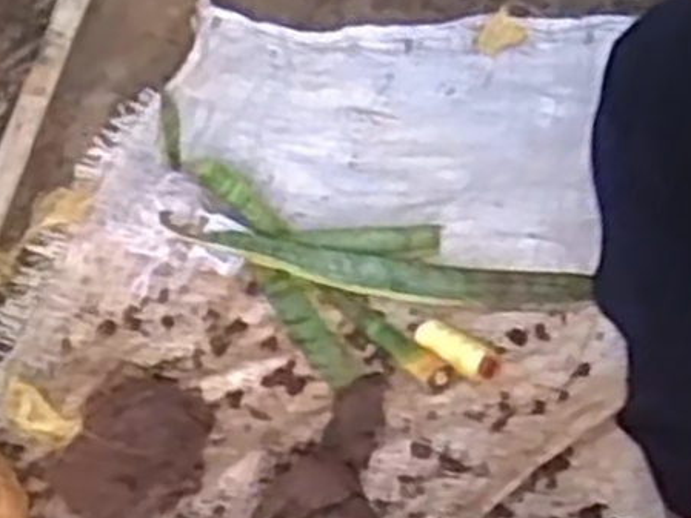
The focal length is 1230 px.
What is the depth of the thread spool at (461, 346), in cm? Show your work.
Opposite edges: (414, 328), (494, 373)
Real size ~ 5.7 cm
Size in the image = sqrt((494 - 414)**2 + (373 - 328)**2) = 92 px
Depth = focal length * real size / size in the image = 1230 * 5.7 / 92 = 76.2 cm
